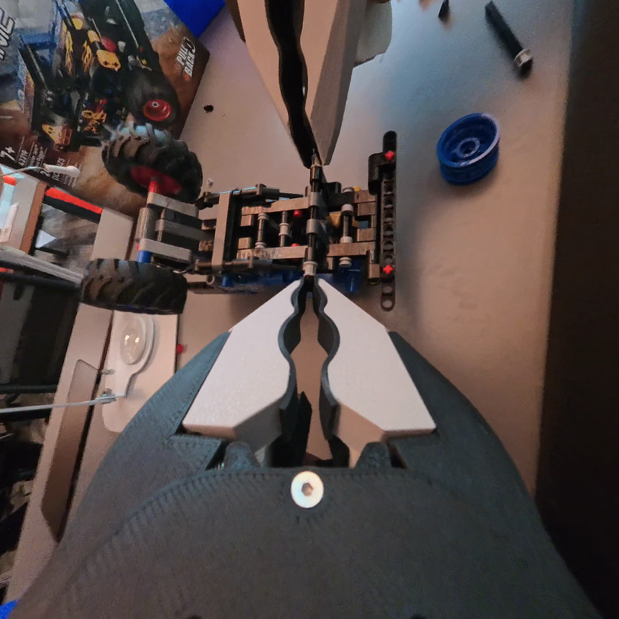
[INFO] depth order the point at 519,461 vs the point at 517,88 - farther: the point at 517,88
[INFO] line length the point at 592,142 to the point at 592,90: 3 cm
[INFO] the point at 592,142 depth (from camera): 12 cm
